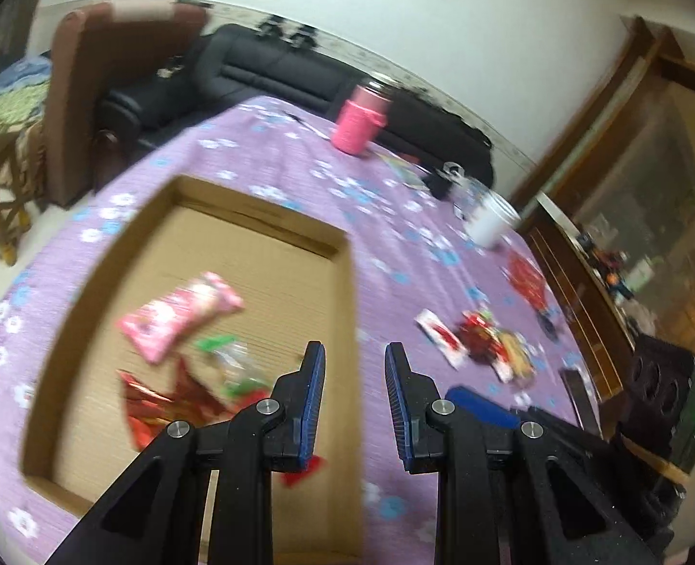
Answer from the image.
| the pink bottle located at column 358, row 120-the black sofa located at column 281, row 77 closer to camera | the pink bottle |
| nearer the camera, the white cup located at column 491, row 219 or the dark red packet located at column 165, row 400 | the dark red packet |
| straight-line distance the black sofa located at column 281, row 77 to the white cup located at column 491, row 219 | 1290 mm |
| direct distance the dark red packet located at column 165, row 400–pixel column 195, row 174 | 289 mm |
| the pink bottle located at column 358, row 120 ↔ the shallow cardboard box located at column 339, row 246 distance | 358 mm |
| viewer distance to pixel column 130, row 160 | 927 mm |
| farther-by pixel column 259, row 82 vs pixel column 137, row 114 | 397 mm |
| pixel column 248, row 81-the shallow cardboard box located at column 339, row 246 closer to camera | the shallow cardboard box located at column 339, row 246 |
